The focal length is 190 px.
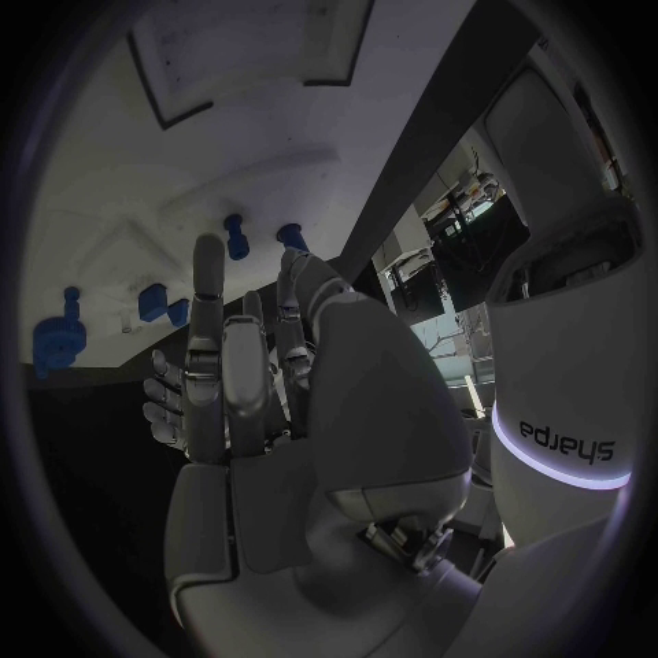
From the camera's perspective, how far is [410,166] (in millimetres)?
136

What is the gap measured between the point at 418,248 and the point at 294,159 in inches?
60.26

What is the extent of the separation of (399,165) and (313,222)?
8.8 centimetres

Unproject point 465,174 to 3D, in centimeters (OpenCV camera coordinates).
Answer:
(64.2, -56.0, 58.0)

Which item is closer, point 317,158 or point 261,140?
point 261,140

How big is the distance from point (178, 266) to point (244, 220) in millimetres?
58

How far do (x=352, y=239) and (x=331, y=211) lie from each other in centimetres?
8.8

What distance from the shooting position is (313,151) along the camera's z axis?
90 millimetres

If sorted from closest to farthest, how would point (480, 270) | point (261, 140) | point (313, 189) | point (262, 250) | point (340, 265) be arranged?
point (261, 140)
point (313, 189)
point (262, 250)
point (340, 265)
point (480, 270)

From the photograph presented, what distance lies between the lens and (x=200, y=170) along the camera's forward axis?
0.219ft

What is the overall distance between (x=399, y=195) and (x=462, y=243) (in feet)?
3.414

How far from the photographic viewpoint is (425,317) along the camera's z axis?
1.451 meters

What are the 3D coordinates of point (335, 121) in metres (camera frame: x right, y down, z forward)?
(0.006, -0.090, 0.076)

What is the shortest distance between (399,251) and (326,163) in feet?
4.443

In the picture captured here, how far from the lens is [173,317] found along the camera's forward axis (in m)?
0.137

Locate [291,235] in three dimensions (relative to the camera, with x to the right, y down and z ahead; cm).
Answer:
(-2.5, -5.8, 13.4)

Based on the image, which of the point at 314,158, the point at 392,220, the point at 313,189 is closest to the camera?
the point at 314,158

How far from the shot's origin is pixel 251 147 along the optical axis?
0.071m

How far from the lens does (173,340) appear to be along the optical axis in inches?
9.10

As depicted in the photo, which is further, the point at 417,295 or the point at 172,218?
the point at 417,295

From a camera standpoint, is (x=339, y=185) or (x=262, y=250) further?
(x=262, y=250)

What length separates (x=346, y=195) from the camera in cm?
14.3

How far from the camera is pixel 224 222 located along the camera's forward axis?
0.326ft
